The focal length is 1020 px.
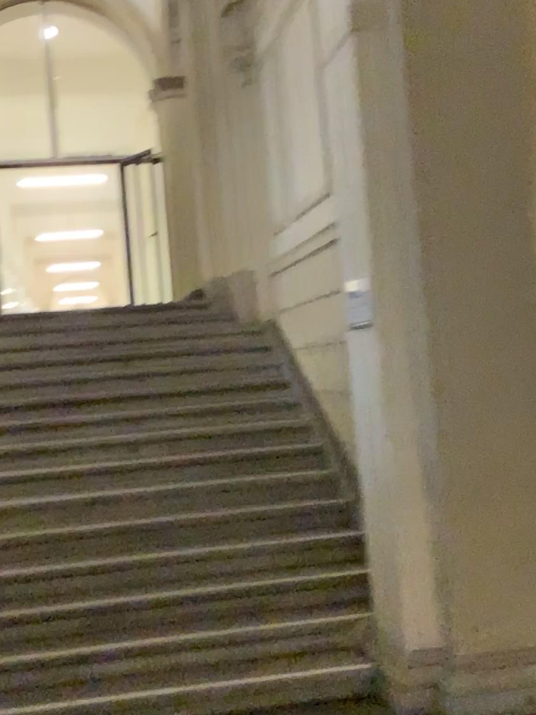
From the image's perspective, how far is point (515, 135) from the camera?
4.66 metres

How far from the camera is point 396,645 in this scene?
15.4 feet

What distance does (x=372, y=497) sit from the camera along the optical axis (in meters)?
4.83

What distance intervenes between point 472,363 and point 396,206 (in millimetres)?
785

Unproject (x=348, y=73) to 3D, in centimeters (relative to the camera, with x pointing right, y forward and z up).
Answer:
(38, 468, 132)

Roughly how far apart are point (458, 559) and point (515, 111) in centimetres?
205

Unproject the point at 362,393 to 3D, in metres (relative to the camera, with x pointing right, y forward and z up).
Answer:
(0.45, 4.83, -0.16)

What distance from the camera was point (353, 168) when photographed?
4.68 meters

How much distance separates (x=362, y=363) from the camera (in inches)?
189

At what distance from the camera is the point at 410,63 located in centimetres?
459

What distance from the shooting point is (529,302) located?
4652mm

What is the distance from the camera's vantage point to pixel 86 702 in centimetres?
467

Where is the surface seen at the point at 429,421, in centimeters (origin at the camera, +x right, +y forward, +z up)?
(72, 455, -28)

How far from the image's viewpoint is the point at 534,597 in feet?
15.2
